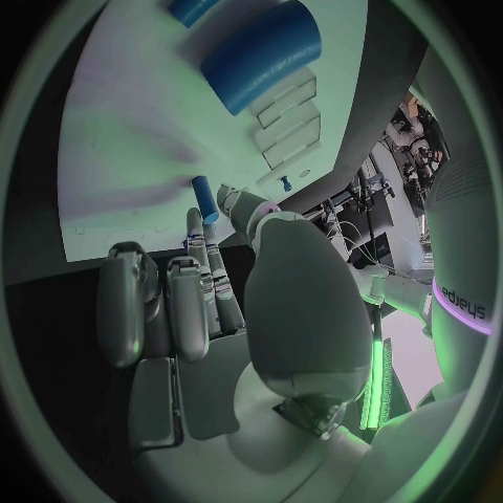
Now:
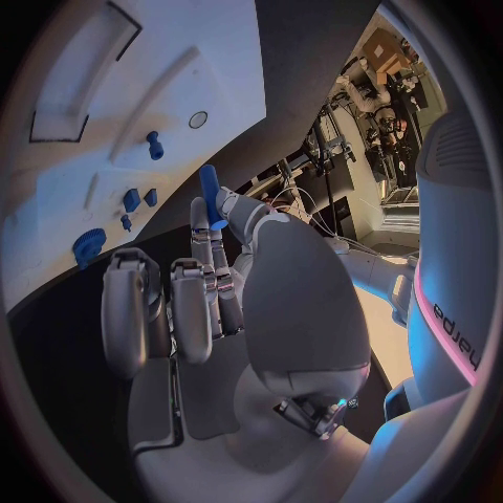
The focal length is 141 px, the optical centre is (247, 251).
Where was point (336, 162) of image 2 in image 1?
[376, 199]
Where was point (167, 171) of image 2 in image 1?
[272, 198]
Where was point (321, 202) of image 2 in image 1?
[362, 238]
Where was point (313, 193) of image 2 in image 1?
[355, 229]
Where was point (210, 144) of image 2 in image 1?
[298, 186]
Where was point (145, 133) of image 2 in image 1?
[281, 175]
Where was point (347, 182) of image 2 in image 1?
[386, 218]
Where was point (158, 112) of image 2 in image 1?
[292, 167]
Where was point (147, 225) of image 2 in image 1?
[229, 237]
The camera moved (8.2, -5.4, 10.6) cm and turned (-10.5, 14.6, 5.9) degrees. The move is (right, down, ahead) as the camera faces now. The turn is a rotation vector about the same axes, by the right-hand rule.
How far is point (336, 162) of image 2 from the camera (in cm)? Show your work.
Same point in image 1: (376, 199)
Lens distortion: too large to triangulate
Depth by eye ≈ 114.7 cm
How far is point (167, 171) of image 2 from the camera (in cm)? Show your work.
Same point in image 1: (272, 198)
Lens distortion: too large to triangulate
Depth by eye ≈ 17.0 cm
